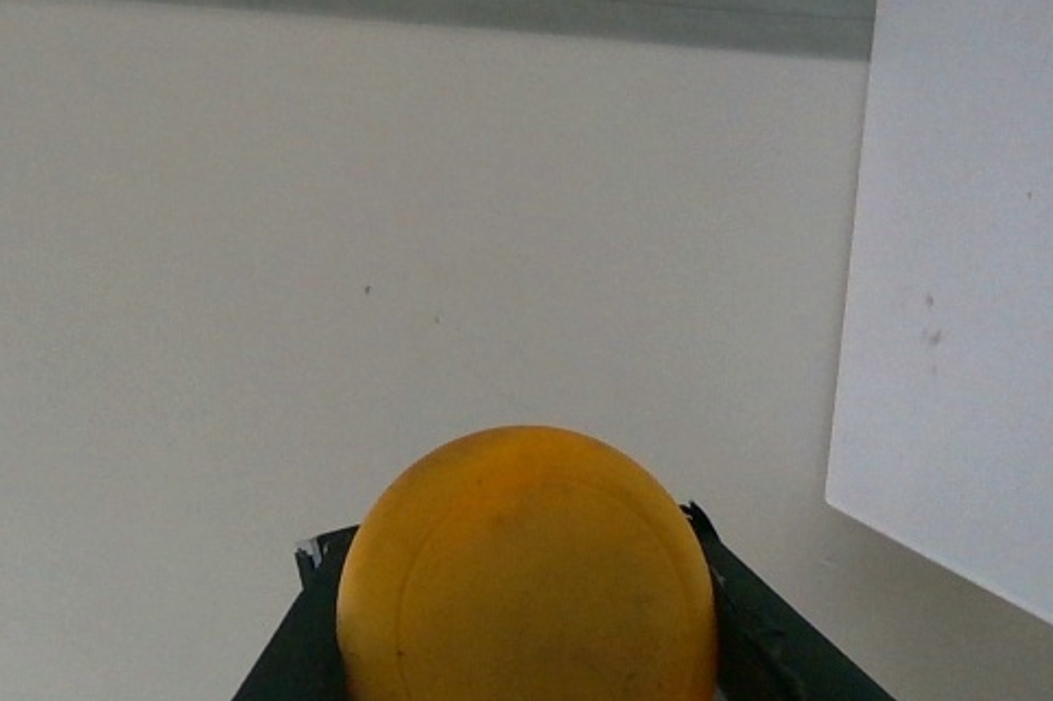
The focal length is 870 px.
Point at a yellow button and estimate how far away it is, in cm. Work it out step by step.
Location: (527, 612)
Edge pixels: (347, 671), (710, 602)
Span in pixels = √((710 − 347)² + (671 − 602)²) = 369 px
Actual span ≈ 3.6 cm
Distance from the camera = focal length × actual span ÷ span in pixels = 870 × 3.6 ÷ 369 = 8.5 cm
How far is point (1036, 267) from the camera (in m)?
0.481
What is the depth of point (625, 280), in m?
0.769
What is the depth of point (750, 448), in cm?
76.1
